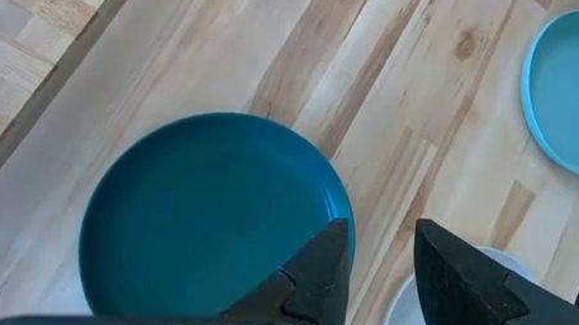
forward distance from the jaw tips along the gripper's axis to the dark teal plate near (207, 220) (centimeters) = 19.5
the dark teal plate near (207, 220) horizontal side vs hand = left
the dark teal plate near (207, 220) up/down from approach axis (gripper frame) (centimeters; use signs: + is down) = 9.6
